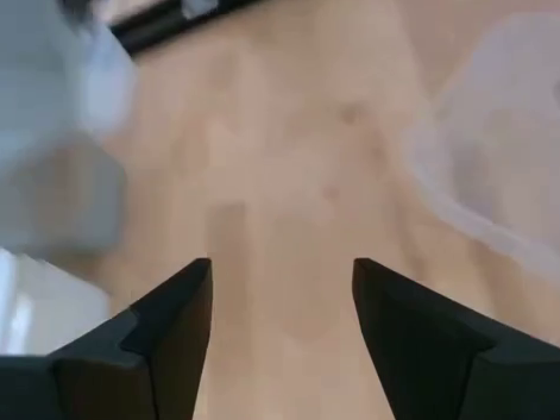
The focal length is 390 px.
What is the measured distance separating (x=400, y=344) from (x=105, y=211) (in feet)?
1.348

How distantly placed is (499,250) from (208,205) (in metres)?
0.268

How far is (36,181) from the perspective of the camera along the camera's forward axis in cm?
34.0

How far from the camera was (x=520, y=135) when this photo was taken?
1.071 feet

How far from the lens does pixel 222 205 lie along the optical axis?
1.330ft

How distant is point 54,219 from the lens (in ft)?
1.165

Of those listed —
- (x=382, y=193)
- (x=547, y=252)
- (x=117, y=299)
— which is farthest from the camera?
(x=117, y=299)

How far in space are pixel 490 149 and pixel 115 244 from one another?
1.288 feet

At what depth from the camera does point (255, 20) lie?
49.7 centimetres

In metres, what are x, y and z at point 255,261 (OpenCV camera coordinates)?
(-0.025, 0.049, 0.368)

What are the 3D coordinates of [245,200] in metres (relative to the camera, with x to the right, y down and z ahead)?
(-0.037, -0.010, 0.398)

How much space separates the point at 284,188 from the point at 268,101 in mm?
114

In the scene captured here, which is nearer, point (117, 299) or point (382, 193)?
point (382, 193)

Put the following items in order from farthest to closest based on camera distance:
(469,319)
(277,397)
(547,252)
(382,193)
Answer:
1. (382,193)
2. (277,397)
3. (547,252)
4. (469,319)

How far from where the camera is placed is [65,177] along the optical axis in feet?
1.225

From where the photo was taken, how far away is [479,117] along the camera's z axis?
0.344 metres

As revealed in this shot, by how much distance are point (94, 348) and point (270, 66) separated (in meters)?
0.442

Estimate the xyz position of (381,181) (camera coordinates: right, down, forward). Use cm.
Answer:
(8.9, -2.5, 35.3)

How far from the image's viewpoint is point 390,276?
0.312 ft

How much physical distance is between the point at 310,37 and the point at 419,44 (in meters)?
0.122

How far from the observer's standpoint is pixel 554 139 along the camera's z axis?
0.316 meters

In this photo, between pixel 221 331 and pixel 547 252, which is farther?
pixel 221 331
